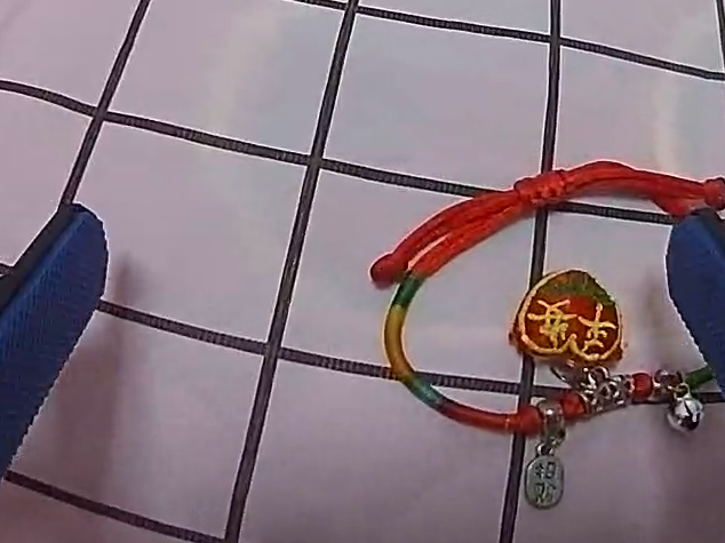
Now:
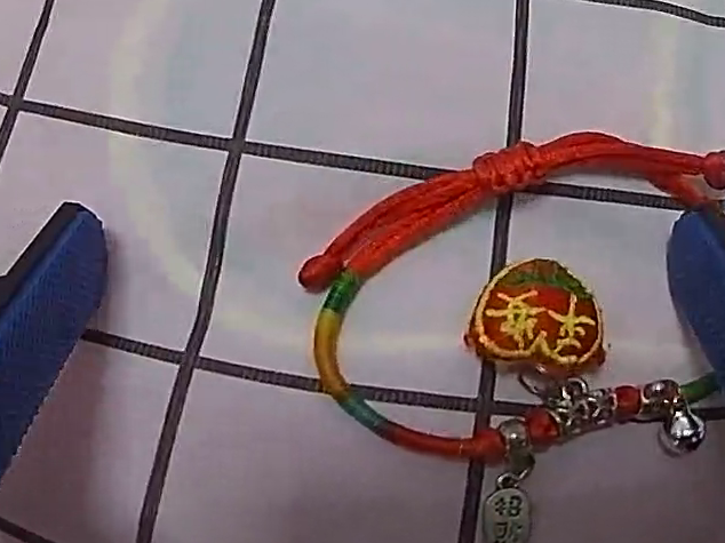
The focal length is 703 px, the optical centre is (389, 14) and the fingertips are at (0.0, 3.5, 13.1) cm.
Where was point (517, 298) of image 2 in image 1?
[553, 306]
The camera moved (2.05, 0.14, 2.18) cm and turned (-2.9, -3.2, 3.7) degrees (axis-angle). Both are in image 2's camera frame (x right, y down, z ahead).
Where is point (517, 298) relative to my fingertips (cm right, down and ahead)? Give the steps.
In image 1: (553, 306)
Lens distortion: too large to triangulate
Depth ≈ 9.4 cm
Right of the camera ≈ 1.8 cm
Down from the camera ≈ 4.1 cm
Offset = (right, down, depth) - fingertips = (1.8, 4.1, 9.4) - (0.0, 3.5, 13.1) = (1.8, 0.6, -3.7) cm
Between the fingers? maybe
